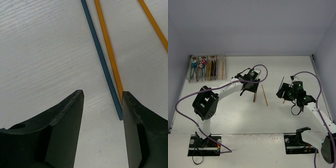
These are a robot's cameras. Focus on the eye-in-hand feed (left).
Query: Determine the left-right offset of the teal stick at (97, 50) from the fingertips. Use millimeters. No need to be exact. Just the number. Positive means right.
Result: -7
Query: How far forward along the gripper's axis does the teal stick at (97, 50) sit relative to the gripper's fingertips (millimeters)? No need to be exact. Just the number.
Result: 62
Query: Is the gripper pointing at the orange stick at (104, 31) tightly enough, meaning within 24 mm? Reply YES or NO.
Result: YES
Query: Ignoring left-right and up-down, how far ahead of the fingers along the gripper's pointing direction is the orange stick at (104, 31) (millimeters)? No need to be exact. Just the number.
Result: 74
